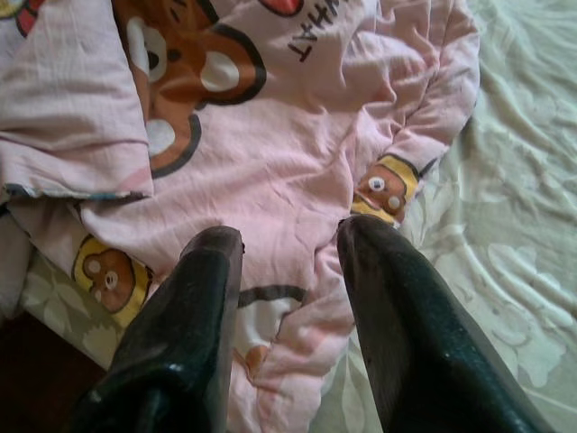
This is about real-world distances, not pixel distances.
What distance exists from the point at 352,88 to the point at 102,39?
21.9 cm

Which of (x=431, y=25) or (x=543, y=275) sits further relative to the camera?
(x=431, y=25)

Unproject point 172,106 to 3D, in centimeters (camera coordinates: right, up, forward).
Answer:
(-10.9, 9.9, 34.5)

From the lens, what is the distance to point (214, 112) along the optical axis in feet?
1.123

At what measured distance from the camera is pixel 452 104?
0.329 m

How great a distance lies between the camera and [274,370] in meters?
0.246

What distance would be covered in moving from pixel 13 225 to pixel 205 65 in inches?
8.58

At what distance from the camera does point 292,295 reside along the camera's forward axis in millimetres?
251

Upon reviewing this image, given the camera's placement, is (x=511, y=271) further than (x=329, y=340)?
Yes

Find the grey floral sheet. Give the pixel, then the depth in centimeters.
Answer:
(505, 270), 29.3 centimeters

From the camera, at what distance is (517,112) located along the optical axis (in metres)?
0.354

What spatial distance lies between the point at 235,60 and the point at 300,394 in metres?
0.290

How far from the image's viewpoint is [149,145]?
324 millimetres

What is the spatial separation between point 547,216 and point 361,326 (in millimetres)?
310

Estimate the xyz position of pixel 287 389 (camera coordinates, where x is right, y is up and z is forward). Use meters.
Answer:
(0.001, -0.122, 0.242)

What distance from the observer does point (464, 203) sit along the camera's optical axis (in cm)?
31.9

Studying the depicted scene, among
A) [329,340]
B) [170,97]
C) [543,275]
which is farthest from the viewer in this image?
[170,97]

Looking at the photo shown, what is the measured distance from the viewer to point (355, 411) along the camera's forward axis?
256 millimetres
